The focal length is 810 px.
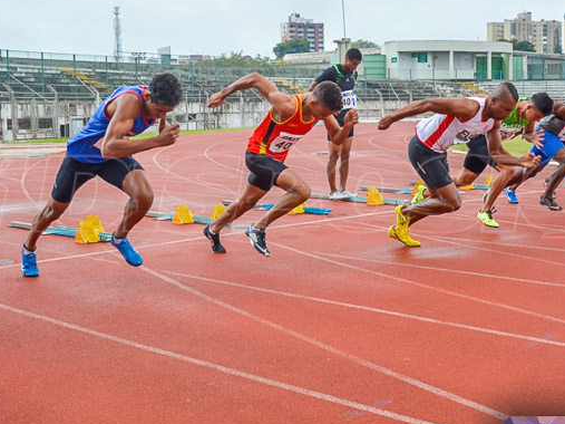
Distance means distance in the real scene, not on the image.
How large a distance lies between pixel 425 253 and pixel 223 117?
3132cm

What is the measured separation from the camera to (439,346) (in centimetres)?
527

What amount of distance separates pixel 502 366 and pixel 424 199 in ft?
16.5

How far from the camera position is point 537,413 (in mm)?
4144

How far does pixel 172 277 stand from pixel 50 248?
2.19 meters

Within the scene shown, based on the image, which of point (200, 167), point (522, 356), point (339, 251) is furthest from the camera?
point (200, 167)

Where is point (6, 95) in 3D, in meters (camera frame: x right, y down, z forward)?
(-10.56, -4.48, 31.67)

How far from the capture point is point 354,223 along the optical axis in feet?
34.8

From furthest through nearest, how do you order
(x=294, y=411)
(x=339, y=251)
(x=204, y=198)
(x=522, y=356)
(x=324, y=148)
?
1. (x=324, y=148)
2. (x=204, y=198)
3. (x=339, y=251)
4. (x=522, y=356)
5. (x=294, y=411)

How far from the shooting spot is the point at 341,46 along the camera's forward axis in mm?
20043

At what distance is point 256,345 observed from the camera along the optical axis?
212 inches

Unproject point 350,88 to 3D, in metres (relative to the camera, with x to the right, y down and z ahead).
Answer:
(1.05, -1.90, 12.45)

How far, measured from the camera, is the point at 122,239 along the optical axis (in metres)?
7.33

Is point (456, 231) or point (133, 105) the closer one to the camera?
point (133, 105)

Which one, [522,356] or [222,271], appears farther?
[222,271]

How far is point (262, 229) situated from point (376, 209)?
396 cm

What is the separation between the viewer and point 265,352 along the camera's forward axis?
5.24 m

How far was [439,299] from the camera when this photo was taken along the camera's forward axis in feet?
21.4

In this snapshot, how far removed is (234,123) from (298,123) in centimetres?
3251

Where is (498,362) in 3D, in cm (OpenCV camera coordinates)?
(133, 92, 495)

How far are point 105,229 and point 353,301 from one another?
4.93 meters

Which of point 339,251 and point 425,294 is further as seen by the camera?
point 339,251

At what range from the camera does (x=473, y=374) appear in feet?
15.5
